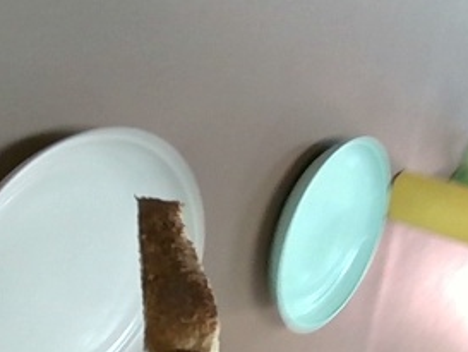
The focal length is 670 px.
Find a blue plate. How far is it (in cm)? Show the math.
Location: (330, 225)
Edge pixels: (289, 328), (366, 137)
Size in the image = √((366 − 289)² + (328 − 137)²) = 206 px
True size ≈ 20.5 cm
Distance = focal length × true size / size in the image = 670 × 20.5 / 206 = 66.7 cm
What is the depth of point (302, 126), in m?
0.608
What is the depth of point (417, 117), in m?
0.812
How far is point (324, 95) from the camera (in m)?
0.624
